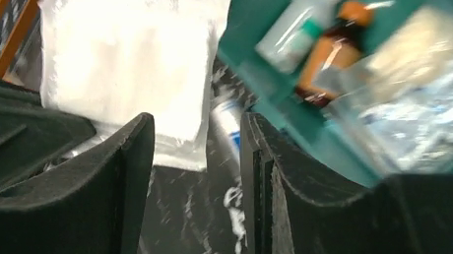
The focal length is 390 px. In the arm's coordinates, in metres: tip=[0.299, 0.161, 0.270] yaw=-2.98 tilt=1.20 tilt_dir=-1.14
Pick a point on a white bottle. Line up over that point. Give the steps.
White bottle: pixel (279, 47)
Going straight down, the gripper lands at: (345, 145)
Offset right in the picture: about -0.056 m
Offset up in the picture: about 0.094 m
Picture right, in the arm's axes = (cos(yaw), sin(yaw)) = (cos(-2.98), sin(-2.98)) = (-0.987, -0.161)
Picture up, in the arm's axes = (-sin(yaw), cos(yaw)) = (0.161, -0.987)
Move = offset right * picture right + offset up * picture up = -0.056 * (-0.987, -0.161) + 0.094 * (0.161, -0.987) = (0.070, -0.084) m
Target = tip + move = (0.299, 0.161) + (0.070, -0.084) = (0.369, 0.077) m
Length of the move = sqrt(0.070^2 + (-0.084)^2) = 0.109 m
Lined up before moving (within 0.02 m)? 0.109 >= 0.02, so no
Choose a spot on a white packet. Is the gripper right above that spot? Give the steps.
White packet: pixel (130, 38)
Going straight down, the gripper lands at: (345, 145)
Offset right in the picture: about -0.048 m
Offset up in the picture: about 0.045 m
Picture right, in the arm's axes = (cos(yaw), sin(yaw)) = (cos(-2.98), sin(-2.98)) = (-0.987, -0.161)
Picture up, in the arm's axes = (-sin(yaw), cos(yaw)) = (0.161, -0.987)
Move = offset right * picture right + offset up * picture up = -0.048 * (-0.987, -0.161) + 0.045 * (0.161, -0.987) = (0.055, -0.037) m
Target = tip + move = (0.299, 0.161) + (0.055, -0.037) = (0.354, 0.124) m
Length of the move = sqrt(0.055^2 + (-0.037)^2) = 0.066 m
Lined up (within 0.02 m)? 0.066 >= 0.02, so no
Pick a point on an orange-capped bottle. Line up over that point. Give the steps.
Orange-capped bottle: pixel (338, 48)
Going straight down, the gripper lands at: (345, 145)
Offset right in the picture: about -0.002 m
Offset up in the picture: about 0.083 m
Picture right, in the arm's axes = (cos(yaw), sin(yaw)) = (cos(-2.98), sin(-2.98)) = (-0.987, -0.161)
Picture up, in the arm's axes = (-sin(yaw), cos(yaw)) = (0.161, -0.987)
Move = offset right * picture right + offset up * picture up = -0.002 * (-0.987, -0.161) + 0.083 * (0.161, -0.987) = (0.015, -0.082) m
Target = tip + move = (0.299, 0.161) + (0.015, -0.082) = (0.314, 0.079) m
Length of the move = sqrt(0.015^2 + (-0.082)^2) = 0.083 m
Lined up before moving (within 0.02 m)? 0.083 >= 0.02, so no
